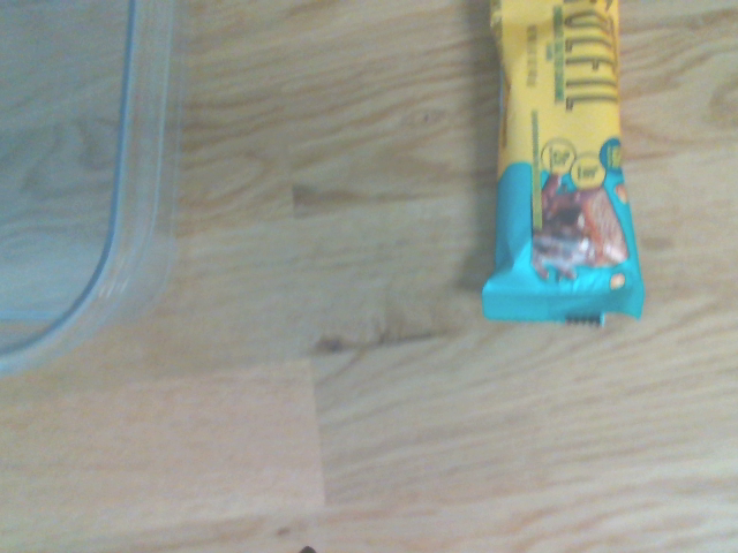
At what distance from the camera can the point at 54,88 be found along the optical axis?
28.7 cm

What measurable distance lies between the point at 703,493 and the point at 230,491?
0.562 ft

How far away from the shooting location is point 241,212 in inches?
10.82

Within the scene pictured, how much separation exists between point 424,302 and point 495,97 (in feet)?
0.276

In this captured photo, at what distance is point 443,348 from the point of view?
0.863ft

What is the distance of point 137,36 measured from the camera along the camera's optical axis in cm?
28.7

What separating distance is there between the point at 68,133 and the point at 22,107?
0.075 feet

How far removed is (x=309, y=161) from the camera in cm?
27.5

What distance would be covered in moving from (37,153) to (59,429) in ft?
0.361

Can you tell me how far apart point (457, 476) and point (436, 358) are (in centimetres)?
4.3

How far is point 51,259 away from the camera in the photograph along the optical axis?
27.9 centimetres

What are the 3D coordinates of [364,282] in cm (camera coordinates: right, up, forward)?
(-0.2, -0.5, 26.8)

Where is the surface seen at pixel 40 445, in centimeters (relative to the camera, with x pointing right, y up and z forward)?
(-12.7, -6.8, 27.1)

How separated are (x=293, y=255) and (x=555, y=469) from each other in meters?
0.125

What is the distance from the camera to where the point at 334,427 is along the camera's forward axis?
0.263 meters

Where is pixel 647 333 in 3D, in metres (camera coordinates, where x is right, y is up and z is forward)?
(0.101, -0.023, 0.258)

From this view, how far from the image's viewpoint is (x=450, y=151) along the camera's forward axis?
0.888 ft

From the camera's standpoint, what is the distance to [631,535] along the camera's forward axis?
9.87 inches
